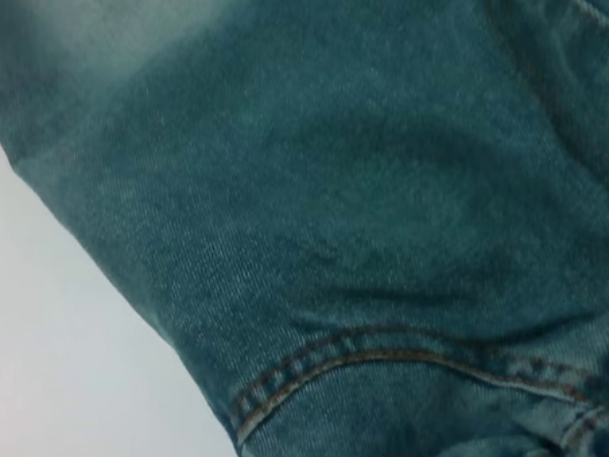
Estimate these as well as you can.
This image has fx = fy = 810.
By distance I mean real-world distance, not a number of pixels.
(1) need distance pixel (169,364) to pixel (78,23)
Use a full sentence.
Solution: Taking depth into account, pixel (169,364) and pixel (78,23) are 0.152 m apart.
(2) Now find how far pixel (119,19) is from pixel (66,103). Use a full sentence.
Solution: The vector from pixel (66,103) to pixel (119,19) has a length of 0.043 m.
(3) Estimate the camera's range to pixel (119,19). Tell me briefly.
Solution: From the lens, pixel (119,19) is about 0.327 m away.
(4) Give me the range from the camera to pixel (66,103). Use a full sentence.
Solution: From where the picture was taken, pixel (66,103) is about 0.309 m away.
